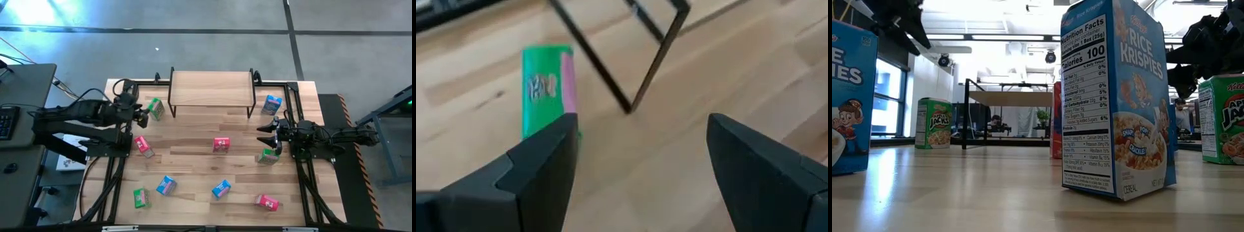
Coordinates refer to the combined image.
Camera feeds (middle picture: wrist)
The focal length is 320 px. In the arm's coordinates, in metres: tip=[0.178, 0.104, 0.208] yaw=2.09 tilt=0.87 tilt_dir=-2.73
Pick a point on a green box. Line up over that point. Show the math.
Green box: at (546, 91)
Spot straight below the gripper: (597, 210)
Gap right in the picture: about -0.046 m
Gap up in the picture: about 0.059 m
Picture right, in the arm's axes = (cos(yaw), sin(yaw)) = (cos(2.09), sin(2.09)) = (-0.496, 0.868)
Picture up, in the arm's axes = (-sin(yaw), cos(yaw)) = (-0.868, -0.496)
Move = gap right * picture right + gap up * picture up = -0.046 * (-0.496, 0.868) + 0.059 * (-0.868, -0.496) = (-0.028, -0.069) m
Target = tip + move = (0.178, 0.104) + (-0.028, -0.069) = (0.150, 0.035) m
Distance to move = sqrt((-0.028)^2 + (-0.069)^2) = 0.074 m
Already lined up (within 0.02 m)? 0.074 >= 0.02, so no
